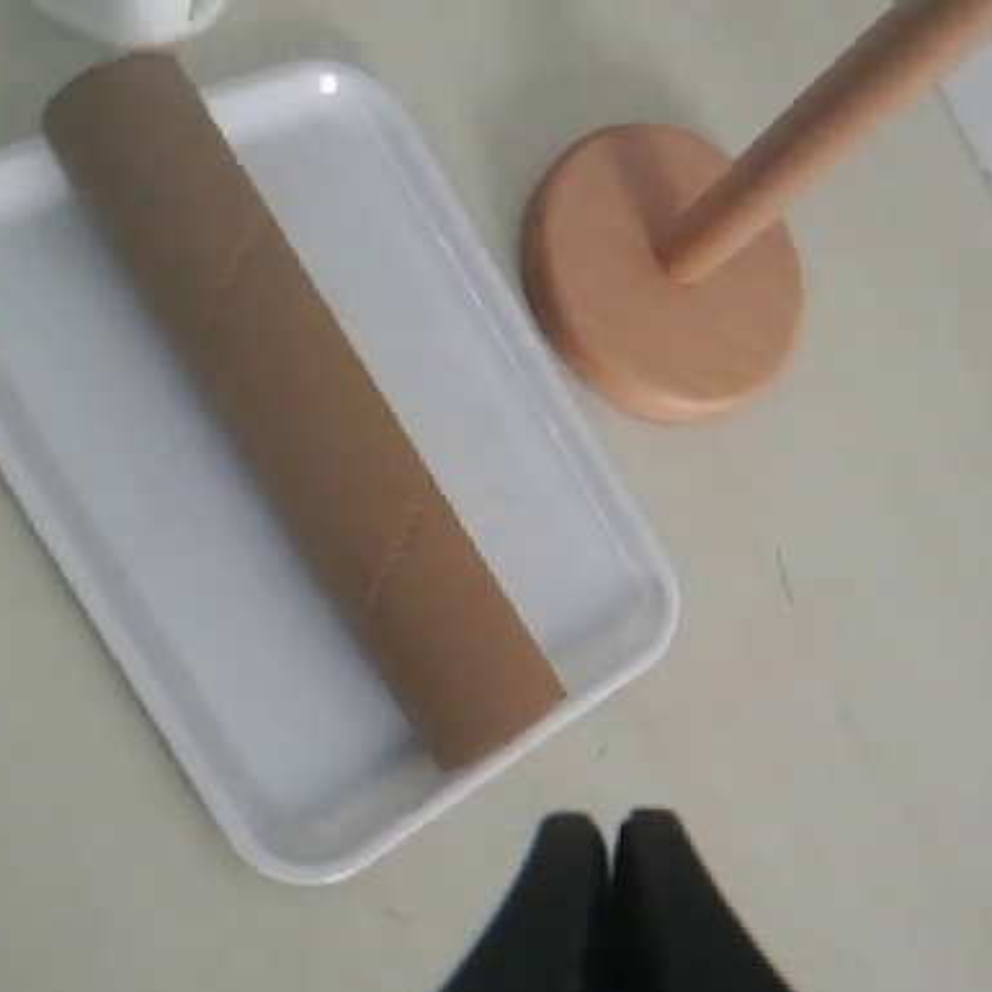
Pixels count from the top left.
[request] Need to know how long the brown cardboard tube is before moving on.
a. 24.9 cm
b. 13.6 cm
c. 7.4 cm
[reply] a
[request] What's the brown cardboard tube's width?
a. 4.8 cm
b. 8.4 cm
c. 26.0 cm
d. 14.7 cm
[reply] a
